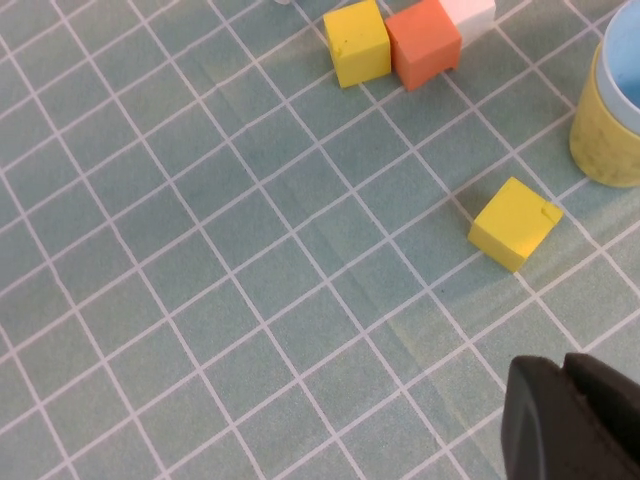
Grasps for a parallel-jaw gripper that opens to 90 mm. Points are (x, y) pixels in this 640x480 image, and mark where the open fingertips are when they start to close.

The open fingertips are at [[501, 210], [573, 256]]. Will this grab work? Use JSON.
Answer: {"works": false, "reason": "finger_hits_object"}

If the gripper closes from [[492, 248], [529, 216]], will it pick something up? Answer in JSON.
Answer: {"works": false, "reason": "too_narrow"}

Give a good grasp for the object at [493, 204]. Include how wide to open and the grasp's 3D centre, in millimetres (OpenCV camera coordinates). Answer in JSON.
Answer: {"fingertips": [[469, 203], [552, 261]], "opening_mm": 58, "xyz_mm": [111, -8, 358]}

